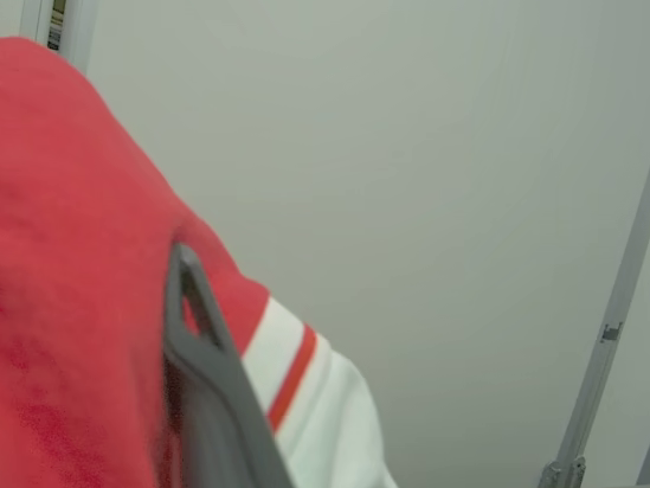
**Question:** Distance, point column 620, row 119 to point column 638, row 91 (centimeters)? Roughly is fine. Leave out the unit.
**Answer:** 5

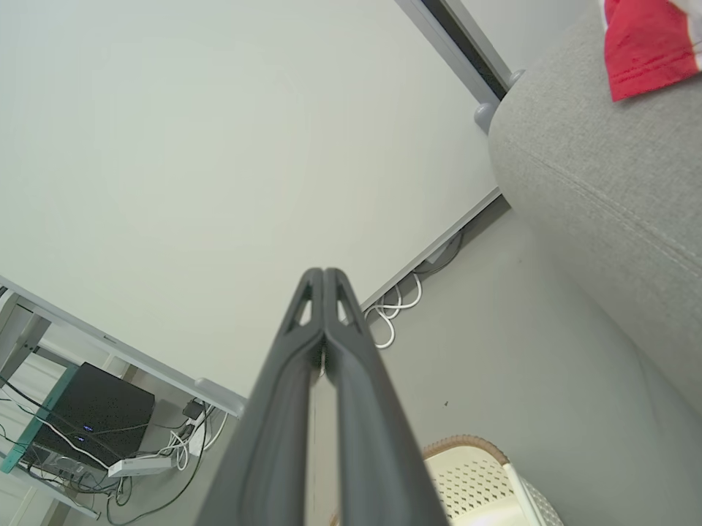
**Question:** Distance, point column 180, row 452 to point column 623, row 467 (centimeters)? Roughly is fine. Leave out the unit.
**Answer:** 144

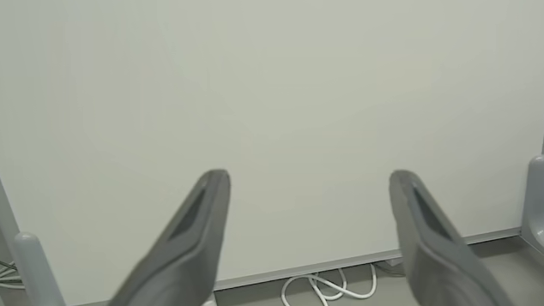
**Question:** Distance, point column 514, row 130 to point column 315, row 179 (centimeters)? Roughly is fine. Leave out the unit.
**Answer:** 39

